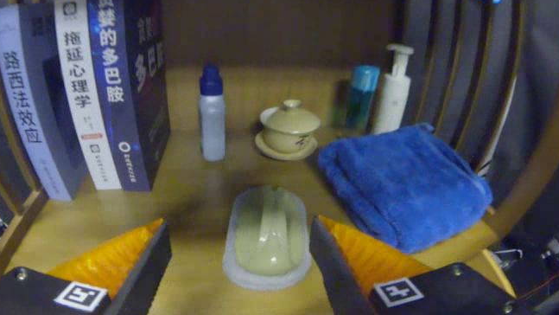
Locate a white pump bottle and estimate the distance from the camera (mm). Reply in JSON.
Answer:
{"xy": [395, 90], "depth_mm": 403}

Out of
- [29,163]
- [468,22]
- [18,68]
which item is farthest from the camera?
[468,22]

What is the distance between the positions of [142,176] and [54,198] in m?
0.114

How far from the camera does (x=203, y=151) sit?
1.184ft

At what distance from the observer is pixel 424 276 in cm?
8.3

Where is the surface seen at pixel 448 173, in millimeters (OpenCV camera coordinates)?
(194, 28, 283)

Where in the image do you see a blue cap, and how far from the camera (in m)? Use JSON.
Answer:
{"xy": [211, 82], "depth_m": 0.307}

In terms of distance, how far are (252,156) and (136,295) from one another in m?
0.305

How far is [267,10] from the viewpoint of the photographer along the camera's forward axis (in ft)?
1.165

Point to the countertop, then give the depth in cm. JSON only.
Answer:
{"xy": [193, 185], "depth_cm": 31.6}

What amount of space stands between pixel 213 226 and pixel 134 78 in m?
0.179

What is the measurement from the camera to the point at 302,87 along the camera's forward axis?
0.447 metres

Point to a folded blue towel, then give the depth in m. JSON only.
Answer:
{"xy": [404, 185], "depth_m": 0.257}

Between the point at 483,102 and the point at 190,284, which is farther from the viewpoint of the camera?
the point at 483,102

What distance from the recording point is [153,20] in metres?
0.268

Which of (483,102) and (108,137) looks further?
(483,102)

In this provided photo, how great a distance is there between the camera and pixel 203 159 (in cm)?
36.3

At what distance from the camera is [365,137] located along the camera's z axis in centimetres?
32.9

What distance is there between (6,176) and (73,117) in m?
0.102

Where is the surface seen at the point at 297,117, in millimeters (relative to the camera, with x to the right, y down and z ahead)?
(24, -59, 361)

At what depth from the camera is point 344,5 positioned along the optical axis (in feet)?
1.243
